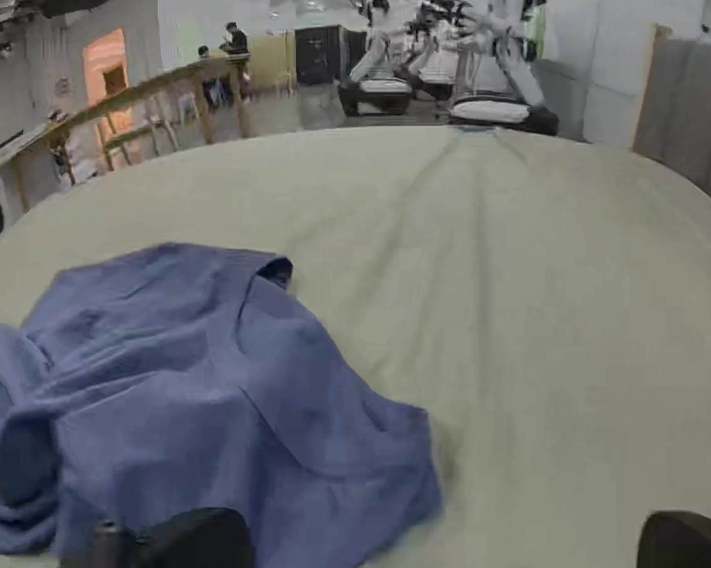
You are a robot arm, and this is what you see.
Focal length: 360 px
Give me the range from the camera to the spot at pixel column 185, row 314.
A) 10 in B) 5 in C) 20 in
A)
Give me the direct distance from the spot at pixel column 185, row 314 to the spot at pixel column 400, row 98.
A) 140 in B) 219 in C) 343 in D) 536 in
A)
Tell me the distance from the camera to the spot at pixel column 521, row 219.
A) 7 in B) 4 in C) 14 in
C)
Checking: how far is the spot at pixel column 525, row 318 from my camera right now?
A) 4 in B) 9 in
B)
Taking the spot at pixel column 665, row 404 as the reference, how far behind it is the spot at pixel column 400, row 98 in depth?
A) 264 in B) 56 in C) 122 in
C)
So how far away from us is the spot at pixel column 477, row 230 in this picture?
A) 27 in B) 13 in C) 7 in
B)
